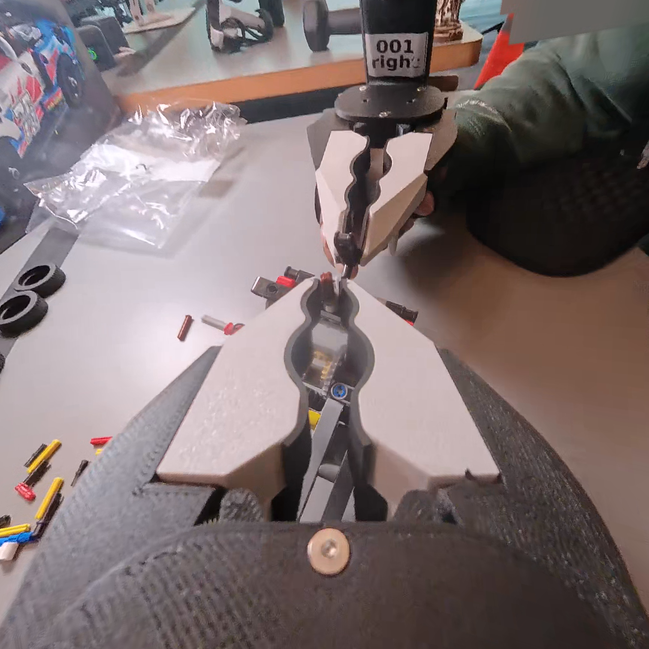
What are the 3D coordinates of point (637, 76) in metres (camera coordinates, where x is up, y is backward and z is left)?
(0.205, -0.274, -0.259)

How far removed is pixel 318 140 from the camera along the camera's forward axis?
0.707 feet

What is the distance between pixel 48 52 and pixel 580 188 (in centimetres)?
62.3

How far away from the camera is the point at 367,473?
0.074m

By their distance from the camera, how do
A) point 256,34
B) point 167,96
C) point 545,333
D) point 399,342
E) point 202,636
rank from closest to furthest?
point 202,636 < point 399,342 < point 545,333 < point 167,96 < point 256,34

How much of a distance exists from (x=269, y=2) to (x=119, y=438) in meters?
0.887

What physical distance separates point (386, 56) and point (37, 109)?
17.46 inches

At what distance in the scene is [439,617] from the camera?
4.5 centimetres

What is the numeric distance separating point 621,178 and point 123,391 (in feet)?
1.606

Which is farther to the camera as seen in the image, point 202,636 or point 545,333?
point 545,333

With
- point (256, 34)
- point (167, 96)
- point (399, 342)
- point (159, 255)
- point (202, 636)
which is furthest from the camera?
point (256, 34)

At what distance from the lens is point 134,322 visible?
1.041ft

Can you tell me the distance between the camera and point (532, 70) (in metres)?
0.322

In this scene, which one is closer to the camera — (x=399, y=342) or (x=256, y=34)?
(x=399, y=342)

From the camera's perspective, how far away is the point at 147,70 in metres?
0.606

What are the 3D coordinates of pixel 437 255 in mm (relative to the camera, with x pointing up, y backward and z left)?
(65, -322, -107)

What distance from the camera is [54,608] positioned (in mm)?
49

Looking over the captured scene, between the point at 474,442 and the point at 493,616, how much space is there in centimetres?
3.0

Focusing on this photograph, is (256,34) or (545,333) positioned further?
(256,34)

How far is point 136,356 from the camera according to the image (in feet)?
0.963

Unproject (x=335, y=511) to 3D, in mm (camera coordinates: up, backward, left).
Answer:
(-83, -155, -5)

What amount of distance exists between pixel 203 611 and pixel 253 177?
477 mm

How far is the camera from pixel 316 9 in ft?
1.655
